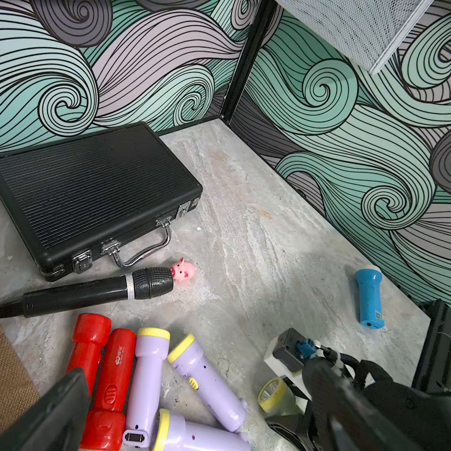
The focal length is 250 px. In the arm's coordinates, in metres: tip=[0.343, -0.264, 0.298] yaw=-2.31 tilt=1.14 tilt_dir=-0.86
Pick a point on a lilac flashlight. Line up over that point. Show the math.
Lilac flashlight: pixel (186, 357)
Going straight down, the gripper lands at: (140, 415)
Offset right in the image ~ 0.052 m
Offset up in the image ~ 0.059 m
Image right, in the arm's axes = (cos(yaw), sin(yaw)) = (cos(-2.31), sin(-2.31)) = (-0.674, -0.739)
Image up, in the arm's axes = (-sin(yaw), cos(yaw)) = (0.739, -0.674)
Move = offset right * image right + offset up * image up = 0.052 * (-0.674, -0.739) + 0.059 * (0.739, -0.674) = (0.009, -0.078) m
Goal = tip + move = (0.343, -0.264) + (0.009, -0.078) = (0.352, -0.342) m
Distance to move = sqrt(0.009**2 + (-0.078)**2) = 0.079 m
Lined up to begin with (within 0.02 m)? 0.079 >= 0.02, so no
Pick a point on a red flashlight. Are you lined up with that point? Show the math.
Red flashlight: pixel (91, 331)
Going straight down, the gripper lands at: (140, 415)
Offset right in the image ~ -0.073 m
Offset up in the image ~ 0.082 m
Image right, in the arm's axes = (cos(yaw), sin(yaw)) = (cos(-2.31), sin(-2.31)) = (-0.674, -0.739)
Image up, in the arm's axes = (-sin(yaw), cos(yaw)) = (0.739, -0.674)
Move = offset right * image right + offset up * image up = -0.073 * (-0.674, -0.739) + 0.082 * (0.739, -0.674) = (0.110, -0.001) m
Goal = tip + move = (0.343, -0.264) + (0.110, -0.001) = (0.453, -0.265) m
Distance to move = sqrt(0.110**2 + (-0.001)**2) = 0.110 m
Lined up (within 0.02 m)? 0.110 >= 0.02, so no
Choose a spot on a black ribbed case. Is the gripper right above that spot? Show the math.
Black ribbed case: pixel (87, 191)
Going straight down, the gripper lands at: (140, 415)
Offset right in the image ~ -0.125 m
Offset up in the image ~ 0.271 m
Image right, in the arm's axes = (cos(yaw), sin(yaw)) = (cos(-2.31), sin(-2.31)) = (-0.674, -0.739)
Image up, in the arm's axes = (-sin(yaw), cos(yaw)) = (0.739, -0.674)
Move = offset right * image right + offset up * image up = -0.125 * (-0.674, -0.739) + 0.271 * (0.739, -0.674) = (0.285, -0.090) m
Goal = tip + move = (0.343, -0.264) + (0.285, -0.090) = (0.628, -0.354) m
Distance to move = sqrt(0.285**2 + (-0.090)**2) = 0.299 m
Lined up (within 0.02 m)? 0.299 >= 0.02, so no
